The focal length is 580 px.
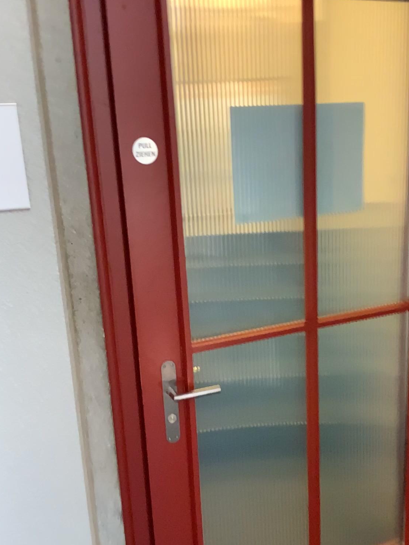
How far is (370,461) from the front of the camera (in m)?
1.89

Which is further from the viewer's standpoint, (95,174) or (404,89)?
(404,89)

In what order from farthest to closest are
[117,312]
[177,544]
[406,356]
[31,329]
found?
[406,356]
[177,544]
[117,312]
[31,329]

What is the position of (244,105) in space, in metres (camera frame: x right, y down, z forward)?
(0.10, -0.43, 1.51)

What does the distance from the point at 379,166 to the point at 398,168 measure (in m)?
0.07

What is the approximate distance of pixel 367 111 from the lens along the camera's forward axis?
5.48ft

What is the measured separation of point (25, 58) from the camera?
1217mm

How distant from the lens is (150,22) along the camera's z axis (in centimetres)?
135

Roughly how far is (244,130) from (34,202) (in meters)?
0.58

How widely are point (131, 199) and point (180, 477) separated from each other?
2.49ft

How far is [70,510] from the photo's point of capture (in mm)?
1419

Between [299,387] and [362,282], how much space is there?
37 centimetres

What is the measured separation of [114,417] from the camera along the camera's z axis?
4.75ft

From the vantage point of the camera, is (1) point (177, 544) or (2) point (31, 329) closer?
(2) point (31, 329)

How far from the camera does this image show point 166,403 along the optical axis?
1526 mm

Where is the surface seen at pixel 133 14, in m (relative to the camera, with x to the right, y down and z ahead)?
(-0.16, -0.58, 1.34)

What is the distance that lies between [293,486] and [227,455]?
10.3 inches

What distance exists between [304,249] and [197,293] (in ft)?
1.04

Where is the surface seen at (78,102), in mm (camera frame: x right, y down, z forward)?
(-262, -352, 1244)

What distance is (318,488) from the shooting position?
1.81 m

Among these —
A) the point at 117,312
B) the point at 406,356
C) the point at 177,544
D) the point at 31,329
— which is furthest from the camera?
the point at 406,356

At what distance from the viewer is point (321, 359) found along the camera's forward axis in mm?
1731

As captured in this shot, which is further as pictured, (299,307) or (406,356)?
(406,356)
